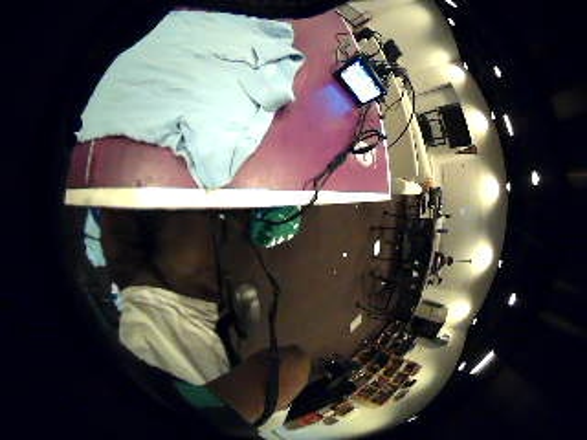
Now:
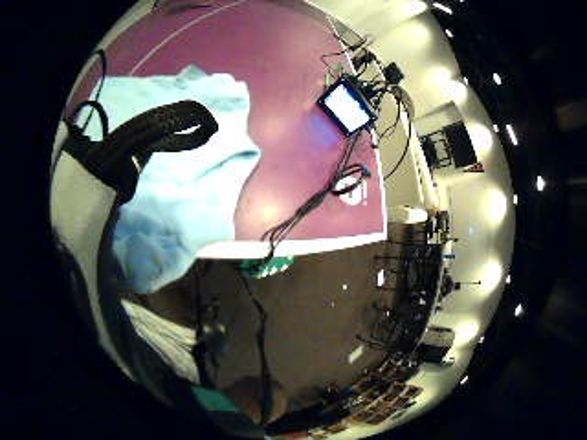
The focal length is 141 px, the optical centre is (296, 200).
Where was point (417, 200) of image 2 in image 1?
[413, 174]
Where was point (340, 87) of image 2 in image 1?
[356, 63]
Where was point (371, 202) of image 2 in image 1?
[379, 167]
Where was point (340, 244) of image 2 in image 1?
[359, 199]
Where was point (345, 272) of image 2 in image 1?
[345, 241]
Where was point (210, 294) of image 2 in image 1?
[220, 267]
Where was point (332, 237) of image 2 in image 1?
[354, 192]
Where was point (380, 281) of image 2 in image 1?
[376, 251]
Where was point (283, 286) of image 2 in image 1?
[289, 254]
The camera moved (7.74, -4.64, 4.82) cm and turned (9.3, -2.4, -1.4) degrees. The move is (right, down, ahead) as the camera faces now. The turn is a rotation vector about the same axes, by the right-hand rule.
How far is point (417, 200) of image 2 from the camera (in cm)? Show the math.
Match in image 1: (413, 174)
Lens distortion: too large to triangulate
Estimated depth ≈ 76.3 cm
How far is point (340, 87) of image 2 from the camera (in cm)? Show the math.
Match in image 1: (356, 63)
Lens distortion: too large to triangulate
Estimated depth ≈ 25.2 cm
